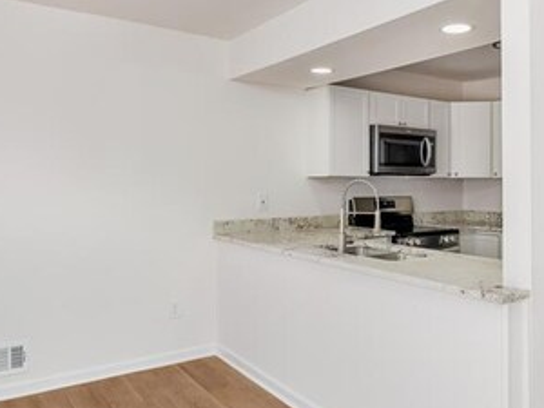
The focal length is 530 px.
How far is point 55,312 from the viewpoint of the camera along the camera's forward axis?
11.8 ft

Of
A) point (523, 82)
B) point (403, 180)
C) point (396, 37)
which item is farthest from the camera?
point (403, 180)

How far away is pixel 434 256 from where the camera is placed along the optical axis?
9.51ft

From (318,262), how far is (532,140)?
52.7 inches

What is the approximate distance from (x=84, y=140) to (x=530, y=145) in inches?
109

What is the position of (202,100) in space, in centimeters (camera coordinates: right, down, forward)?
(-50, -78, 403)

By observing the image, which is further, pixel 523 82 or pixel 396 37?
pixel 396 37

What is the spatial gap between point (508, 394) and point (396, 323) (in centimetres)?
59

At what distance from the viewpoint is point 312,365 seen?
3.02 metres

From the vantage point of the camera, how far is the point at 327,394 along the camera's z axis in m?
2.90

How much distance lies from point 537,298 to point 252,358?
2.15 m

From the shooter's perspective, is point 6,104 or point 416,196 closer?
point 6,104

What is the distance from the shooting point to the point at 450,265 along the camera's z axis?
2.56 metres

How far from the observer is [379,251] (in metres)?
3.32

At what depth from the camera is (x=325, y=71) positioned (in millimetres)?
3745

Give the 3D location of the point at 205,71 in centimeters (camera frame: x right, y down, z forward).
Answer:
(-48, -100, 404)

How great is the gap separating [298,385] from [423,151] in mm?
2538

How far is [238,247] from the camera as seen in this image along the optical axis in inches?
152

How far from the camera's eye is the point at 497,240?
483cm

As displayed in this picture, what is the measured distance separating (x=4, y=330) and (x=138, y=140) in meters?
1.44

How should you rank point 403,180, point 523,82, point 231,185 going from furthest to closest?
1. point 403,180
2. point 231,185
3. point 523,82

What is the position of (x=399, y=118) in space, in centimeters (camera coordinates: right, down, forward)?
(117, -77, 470)

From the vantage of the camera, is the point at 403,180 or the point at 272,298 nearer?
the point at 272,298
